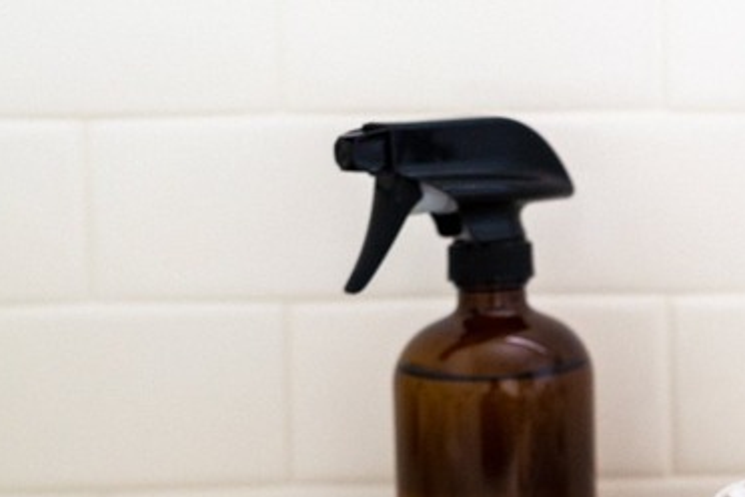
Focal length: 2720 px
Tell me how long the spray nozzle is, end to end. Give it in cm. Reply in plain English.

Approximately 8.4 centimetres.

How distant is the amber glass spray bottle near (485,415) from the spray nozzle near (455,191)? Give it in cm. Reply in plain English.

About 8.2 centimetres, straight-line.

